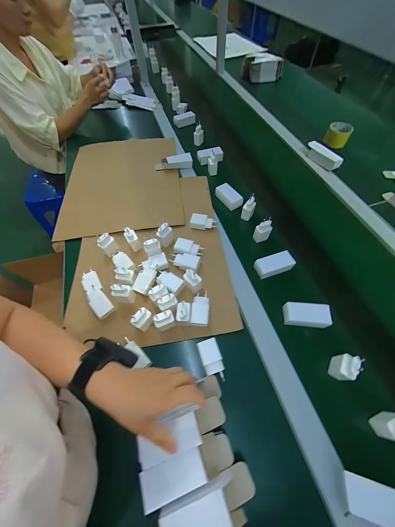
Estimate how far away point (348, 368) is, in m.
0.372
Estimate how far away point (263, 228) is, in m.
0.547
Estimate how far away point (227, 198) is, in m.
0.629
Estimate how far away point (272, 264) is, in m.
0.509
